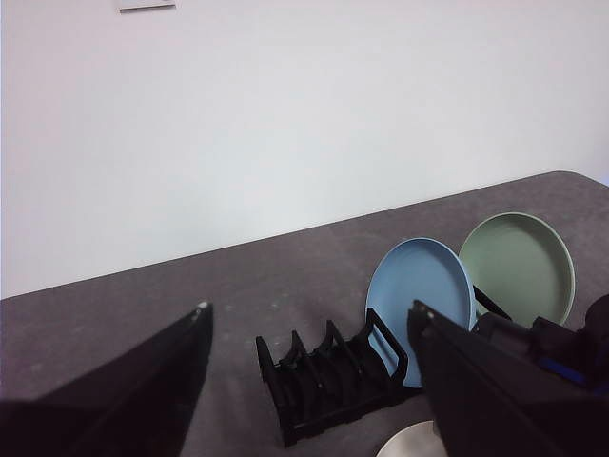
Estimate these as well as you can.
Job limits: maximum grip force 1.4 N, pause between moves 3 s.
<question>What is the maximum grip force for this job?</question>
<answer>1.4 N</answer>
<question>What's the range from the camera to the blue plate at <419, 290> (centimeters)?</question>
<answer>62.0cm</answer>
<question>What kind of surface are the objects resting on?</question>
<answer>They are on a dark, brownish-grey flat surface with a plain white area behind it.</answer>
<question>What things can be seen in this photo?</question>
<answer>There is a black rack, a blue plate, a green plate, part of a whitish round item, and dark blurry gripper parts.</answer>
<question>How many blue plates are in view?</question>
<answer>One blue plate</answer>
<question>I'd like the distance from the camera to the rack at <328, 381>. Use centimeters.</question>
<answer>59.5cm</answer>
